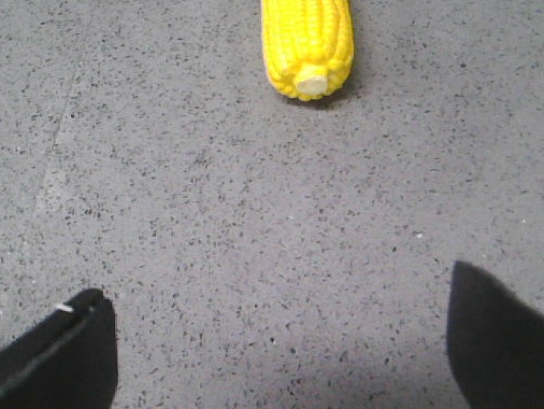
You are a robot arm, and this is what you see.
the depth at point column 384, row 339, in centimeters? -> about 24.4 cm
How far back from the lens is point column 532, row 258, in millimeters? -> about 260 mm
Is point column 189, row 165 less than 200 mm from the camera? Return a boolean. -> false
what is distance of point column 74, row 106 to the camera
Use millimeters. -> about 313 mm
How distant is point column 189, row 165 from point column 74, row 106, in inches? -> about 3.3 in
